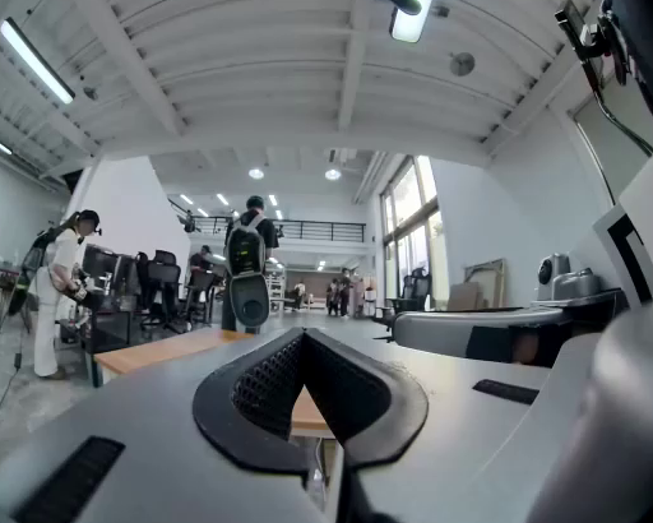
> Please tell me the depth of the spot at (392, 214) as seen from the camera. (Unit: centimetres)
578.0
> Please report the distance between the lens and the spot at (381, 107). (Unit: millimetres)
1559
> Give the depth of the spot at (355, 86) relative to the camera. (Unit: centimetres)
119.3
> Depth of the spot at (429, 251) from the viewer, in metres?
3.921
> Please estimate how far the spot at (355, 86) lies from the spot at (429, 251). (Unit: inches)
139.5
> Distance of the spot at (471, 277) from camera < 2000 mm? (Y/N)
N
